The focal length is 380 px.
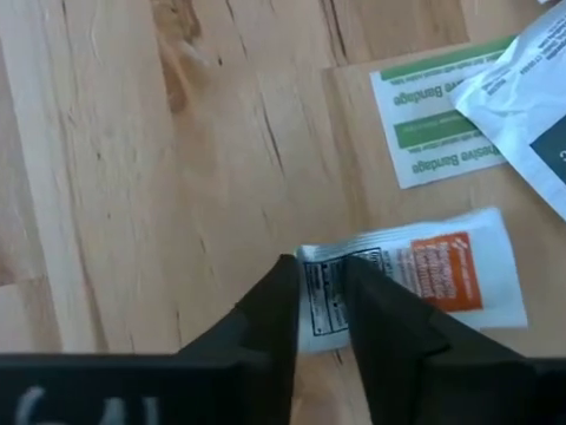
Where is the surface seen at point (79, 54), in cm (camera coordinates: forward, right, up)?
(10.8, -5.7, 4.4)

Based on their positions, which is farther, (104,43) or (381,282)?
(104,43)

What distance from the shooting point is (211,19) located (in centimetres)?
10.9

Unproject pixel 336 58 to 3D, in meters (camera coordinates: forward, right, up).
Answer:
(0.109, 0.015, 0.044)

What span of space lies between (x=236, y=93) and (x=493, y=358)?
0.089 metres

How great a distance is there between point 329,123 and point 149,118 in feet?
0.168

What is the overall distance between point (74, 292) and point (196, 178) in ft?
0.157

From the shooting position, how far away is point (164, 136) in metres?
0.110

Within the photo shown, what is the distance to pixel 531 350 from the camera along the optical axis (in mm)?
111

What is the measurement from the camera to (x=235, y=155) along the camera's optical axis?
11.0 cm

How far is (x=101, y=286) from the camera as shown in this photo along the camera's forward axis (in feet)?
0.364

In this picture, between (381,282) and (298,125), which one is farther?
(298,125)

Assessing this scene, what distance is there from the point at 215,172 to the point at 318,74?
0.041m

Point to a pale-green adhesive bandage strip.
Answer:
[432, 124]

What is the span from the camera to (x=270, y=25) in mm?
109

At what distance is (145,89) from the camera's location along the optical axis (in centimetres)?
10.9

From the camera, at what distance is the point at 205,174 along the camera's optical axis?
0.110 meters
